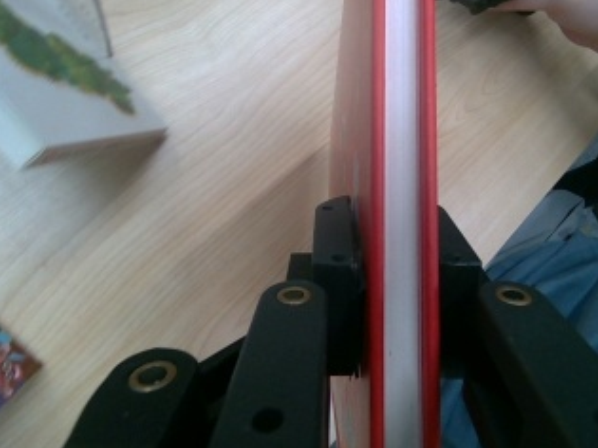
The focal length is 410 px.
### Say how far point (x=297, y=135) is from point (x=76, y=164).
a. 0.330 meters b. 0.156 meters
b

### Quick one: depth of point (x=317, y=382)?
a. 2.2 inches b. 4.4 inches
a

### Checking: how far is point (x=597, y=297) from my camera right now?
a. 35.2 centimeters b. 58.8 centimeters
a

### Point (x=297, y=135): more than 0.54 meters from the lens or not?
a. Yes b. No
b

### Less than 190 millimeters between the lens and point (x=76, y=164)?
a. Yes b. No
b

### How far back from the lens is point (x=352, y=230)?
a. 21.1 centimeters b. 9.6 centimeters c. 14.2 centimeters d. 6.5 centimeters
b

